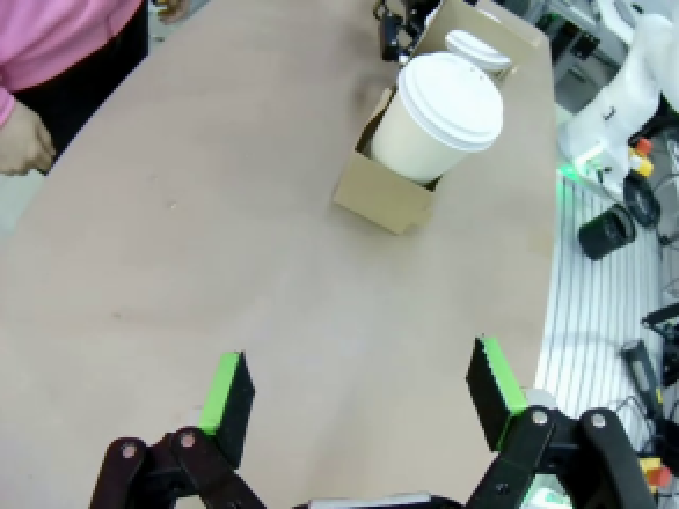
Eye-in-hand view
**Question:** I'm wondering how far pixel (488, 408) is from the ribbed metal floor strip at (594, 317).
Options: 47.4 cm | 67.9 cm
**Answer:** 67.9 cm

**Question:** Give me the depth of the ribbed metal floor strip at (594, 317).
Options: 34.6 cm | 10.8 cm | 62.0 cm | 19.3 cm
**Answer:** 62.0 cm

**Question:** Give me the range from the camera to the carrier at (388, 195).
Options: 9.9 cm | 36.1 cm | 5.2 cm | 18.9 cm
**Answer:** 36.1 cm

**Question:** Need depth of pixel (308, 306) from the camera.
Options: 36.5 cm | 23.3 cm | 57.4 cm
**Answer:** 36.5 cm

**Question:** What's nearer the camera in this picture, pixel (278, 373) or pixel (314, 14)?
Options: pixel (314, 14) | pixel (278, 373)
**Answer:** pixel (278, 373)

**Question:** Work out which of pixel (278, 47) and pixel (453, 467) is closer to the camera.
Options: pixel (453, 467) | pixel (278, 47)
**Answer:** pixel (453, 467)

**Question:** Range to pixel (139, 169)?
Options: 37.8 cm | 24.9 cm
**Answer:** 37.8 cm

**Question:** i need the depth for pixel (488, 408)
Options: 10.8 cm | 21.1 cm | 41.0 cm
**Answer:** 10.8 cm

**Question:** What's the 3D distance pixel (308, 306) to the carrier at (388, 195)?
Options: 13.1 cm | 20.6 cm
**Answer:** 13.1 cm

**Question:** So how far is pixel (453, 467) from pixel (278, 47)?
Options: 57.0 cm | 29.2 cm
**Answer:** 57.0 cm

